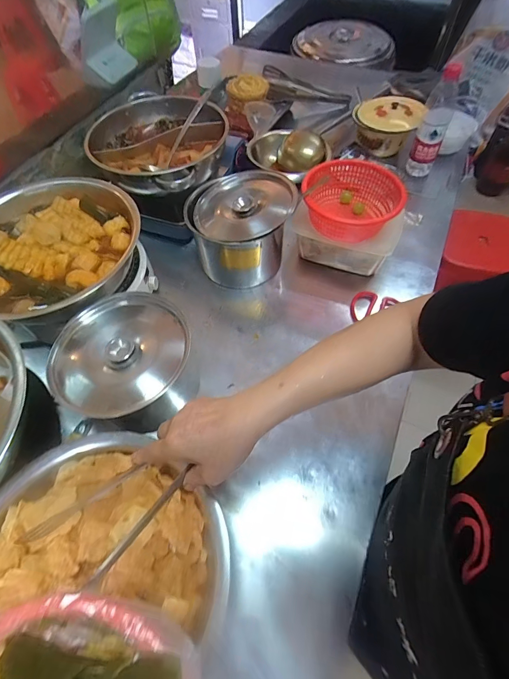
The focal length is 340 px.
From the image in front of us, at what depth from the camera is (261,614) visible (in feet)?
1.409

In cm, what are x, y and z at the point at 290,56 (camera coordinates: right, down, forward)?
(13.1, -102.7, 124.6)

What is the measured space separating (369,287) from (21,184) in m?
0.729

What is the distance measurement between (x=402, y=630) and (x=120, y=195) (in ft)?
2.321

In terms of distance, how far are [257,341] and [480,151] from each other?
7.239 ft

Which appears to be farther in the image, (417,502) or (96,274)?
(96,274)

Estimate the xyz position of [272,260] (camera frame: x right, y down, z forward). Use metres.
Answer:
(0.037, -0.164, 0.715)

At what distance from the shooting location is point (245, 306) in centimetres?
71.9

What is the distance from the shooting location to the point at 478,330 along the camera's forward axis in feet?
1.188

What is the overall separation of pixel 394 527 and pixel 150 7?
1.493m

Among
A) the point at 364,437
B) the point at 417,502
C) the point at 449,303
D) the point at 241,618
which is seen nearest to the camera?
the point at 417,502

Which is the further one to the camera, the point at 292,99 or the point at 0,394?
the point at 292,99

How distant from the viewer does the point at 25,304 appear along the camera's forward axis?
0.532 m

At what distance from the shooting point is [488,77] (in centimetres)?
173.7

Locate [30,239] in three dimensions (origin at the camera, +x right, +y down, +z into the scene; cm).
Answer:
(-38.9, -17.3, 59.8)

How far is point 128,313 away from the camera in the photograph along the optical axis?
1.732 feet

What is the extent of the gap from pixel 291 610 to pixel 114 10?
1.086m

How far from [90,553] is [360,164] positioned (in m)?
0.770

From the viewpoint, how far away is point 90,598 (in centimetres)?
22.2

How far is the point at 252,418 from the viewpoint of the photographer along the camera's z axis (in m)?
0.336

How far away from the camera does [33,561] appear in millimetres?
406

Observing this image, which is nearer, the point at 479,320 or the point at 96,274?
the point at 479,320

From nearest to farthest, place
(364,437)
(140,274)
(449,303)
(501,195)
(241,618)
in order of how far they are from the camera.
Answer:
1. (449,303)
2. (241,618)
3. (364,437)
4. (140,274)
5. (501,195)
